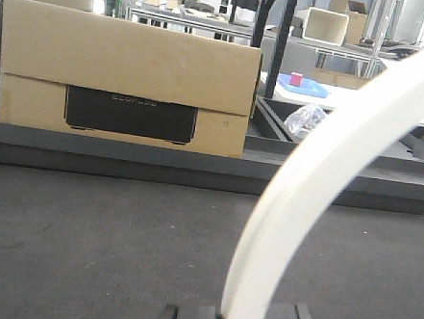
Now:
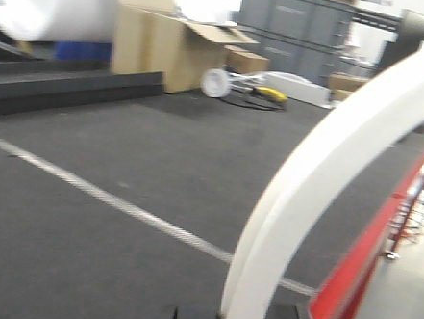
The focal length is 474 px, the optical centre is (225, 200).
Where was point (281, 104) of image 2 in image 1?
hidden
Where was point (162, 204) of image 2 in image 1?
hidden
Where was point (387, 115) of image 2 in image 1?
on the gripper
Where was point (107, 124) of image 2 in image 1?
hidden
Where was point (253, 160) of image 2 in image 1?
hidden
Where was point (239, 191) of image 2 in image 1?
[337, 210]
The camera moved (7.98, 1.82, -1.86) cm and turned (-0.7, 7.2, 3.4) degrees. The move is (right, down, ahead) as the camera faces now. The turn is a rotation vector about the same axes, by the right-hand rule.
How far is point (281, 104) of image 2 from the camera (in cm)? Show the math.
Match in image 1: hidden, so can't triangulate
Estimated depth ≈ 193.3 cm
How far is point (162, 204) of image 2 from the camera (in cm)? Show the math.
Match in image 1: hidden, so can't triangulate
Estimated depth ≈ 92.3 cm
